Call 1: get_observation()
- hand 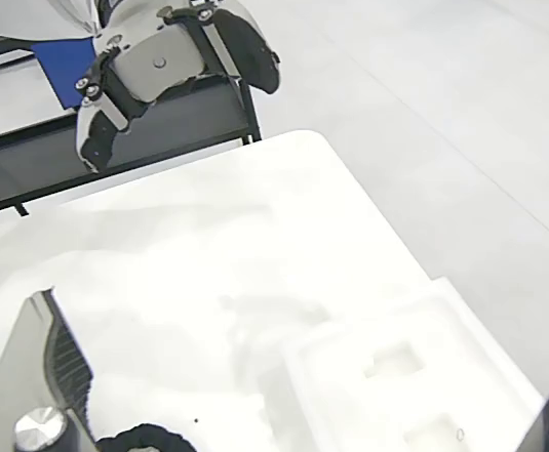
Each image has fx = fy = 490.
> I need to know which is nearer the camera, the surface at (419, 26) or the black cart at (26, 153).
black cart at (26, 153)
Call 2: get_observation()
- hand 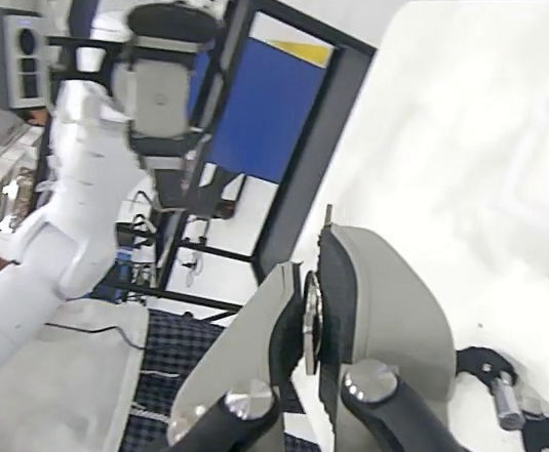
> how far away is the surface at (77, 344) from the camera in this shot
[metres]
0.97
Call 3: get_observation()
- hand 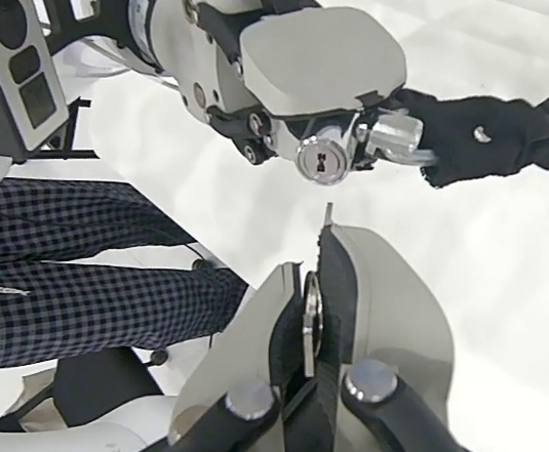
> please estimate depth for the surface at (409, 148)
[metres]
0.17
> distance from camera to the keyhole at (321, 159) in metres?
0.16
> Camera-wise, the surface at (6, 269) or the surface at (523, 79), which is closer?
surface at (523, 79)
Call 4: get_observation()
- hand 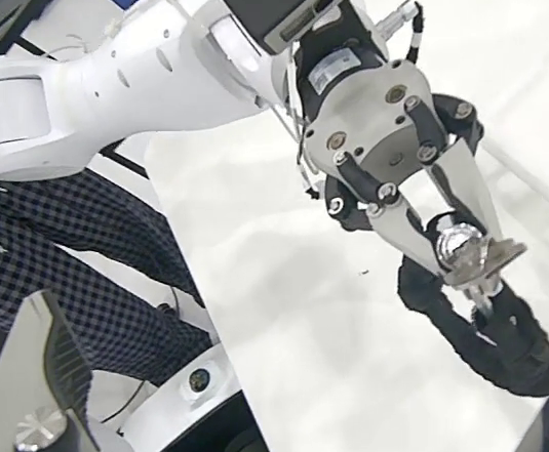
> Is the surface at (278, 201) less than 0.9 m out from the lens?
yes
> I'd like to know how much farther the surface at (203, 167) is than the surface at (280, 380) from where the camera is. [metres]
0.20
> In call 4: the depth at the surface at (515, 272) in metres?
0.46
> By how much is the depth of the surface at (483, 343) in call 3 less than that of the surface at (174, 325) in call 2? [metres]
0.64
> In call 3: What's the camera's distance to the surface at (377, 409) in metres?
0.07
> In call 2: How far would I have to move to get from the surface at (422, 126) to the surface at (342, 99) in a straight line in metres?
0.78
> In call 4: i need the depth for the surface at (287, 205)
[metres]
0.66
